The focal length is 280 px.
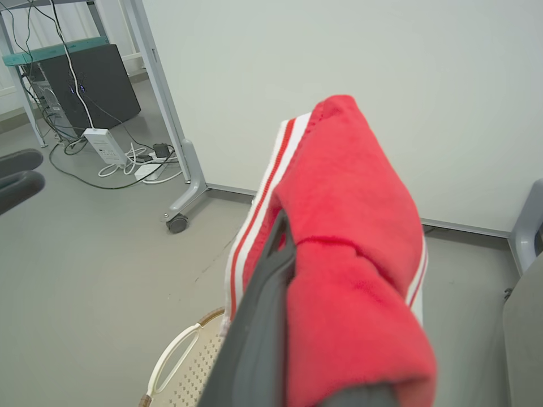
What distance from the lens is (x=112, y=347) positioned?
24.77 inches

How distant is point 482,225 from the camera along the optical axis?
62.8 centimetres

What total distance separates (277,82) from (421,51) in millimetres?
318

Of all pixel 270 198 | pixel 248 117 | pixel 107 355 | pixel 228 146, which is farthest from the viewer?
pixel 228 146

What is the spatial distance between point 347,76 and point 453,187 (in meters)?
0.359

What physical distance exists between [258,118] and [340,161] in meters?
0.688

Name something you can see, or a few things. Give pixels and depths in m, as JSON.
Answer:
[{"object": "black computer tower", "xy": [94, 85], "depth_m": 1.681}]

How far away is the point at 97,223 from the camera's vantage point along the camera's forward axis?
1.022m

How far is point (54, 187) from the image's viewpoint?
130.1 cm

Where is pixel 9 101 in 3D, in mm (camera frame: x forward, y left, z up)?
(2097, 1898, 740)

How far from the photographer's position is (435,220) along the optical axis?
0.677 metres

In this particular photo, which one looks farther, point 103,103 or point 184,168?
point 103,103

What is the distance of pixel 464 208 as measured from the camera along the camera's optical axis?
0.621 meters

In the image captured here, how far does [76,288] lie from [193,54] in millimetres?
693

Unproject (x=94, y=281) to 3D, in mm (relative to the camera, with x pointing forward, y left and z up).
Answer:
(798, 482, -215)

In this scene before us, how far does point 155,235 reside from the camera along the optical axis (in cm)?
92.2

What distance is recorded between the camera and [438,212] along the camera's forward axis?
660 mm

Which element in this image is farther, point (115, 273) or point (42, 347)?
point (115, 273)
